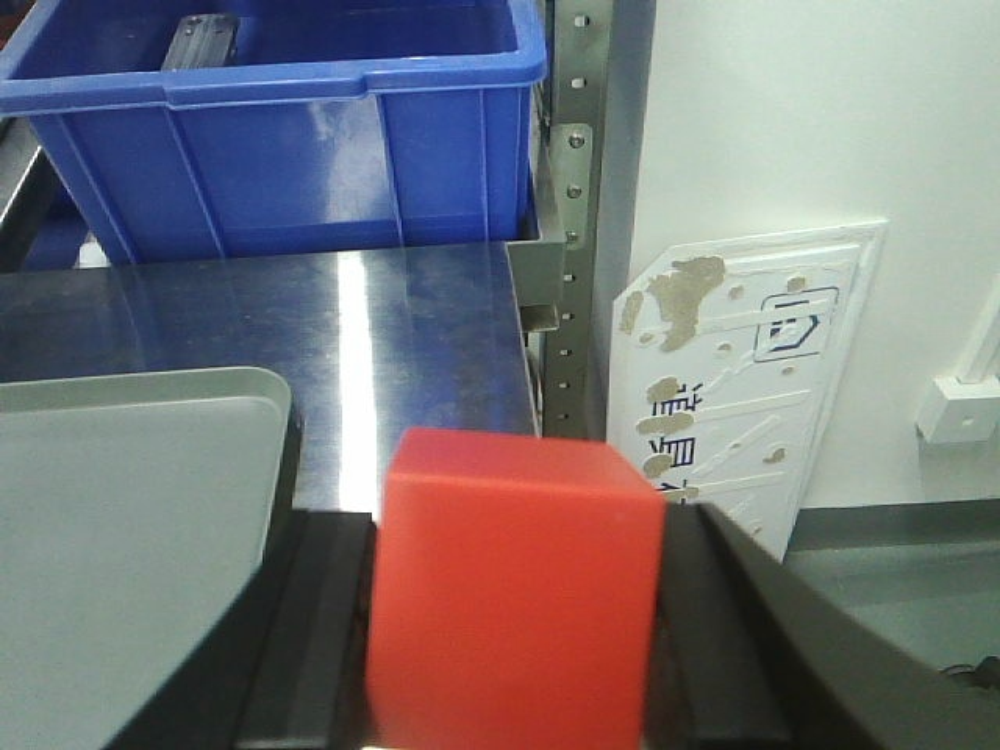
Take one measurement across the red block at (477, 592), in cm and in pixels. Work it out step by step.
True size: about 3.2 cm
Edge pixels: (373, 584), (653, 608)
Size in the image = sqrt((653 - 373)^2 + (608 - 584)^2) = 281 px
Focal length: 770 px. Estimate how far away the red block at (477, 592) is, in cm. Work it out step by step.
Depth = focal length * true size / size in the image = 770 * 3.2 / 281 = 8.8 cm
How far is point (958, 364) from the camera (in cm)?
105.0
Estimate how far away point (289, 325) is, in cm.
51.2
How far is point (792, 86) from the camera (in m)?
0.760
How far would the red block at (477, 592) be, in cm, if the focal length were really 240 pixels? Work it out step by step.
Depth = focal length * true size / size in the image = 240 * 3.2 / 281 = 2.7 cm
